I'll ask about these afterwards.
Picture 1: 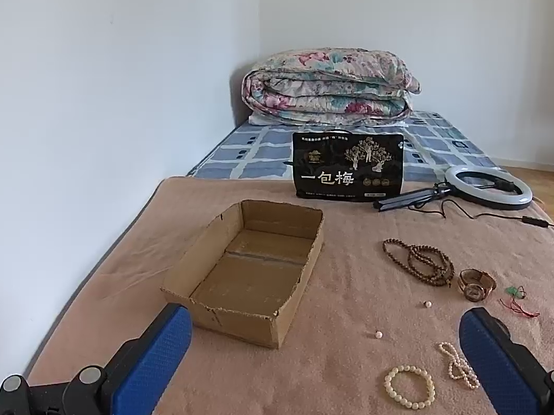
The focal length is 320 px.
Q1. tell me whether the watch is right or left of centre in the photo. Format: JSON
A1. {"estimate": "right"}

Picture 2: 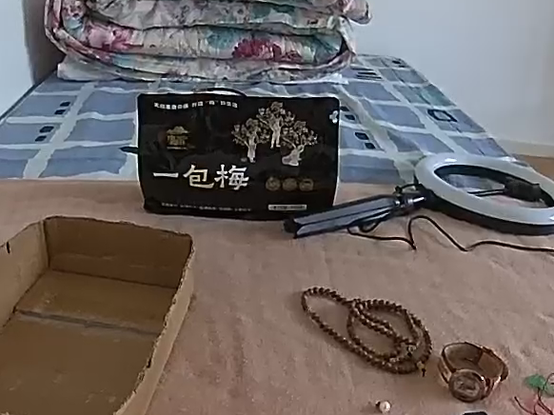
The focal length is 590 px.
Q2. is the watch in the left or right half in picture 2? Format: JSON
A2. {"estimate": "right"}

